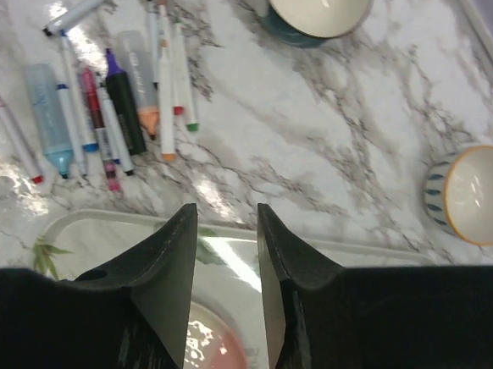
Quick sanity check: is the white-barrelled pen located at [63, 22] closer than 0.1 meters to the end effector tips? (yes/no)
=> no
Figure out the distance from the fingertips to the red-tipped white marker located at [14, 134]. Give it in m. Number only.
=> 0.249
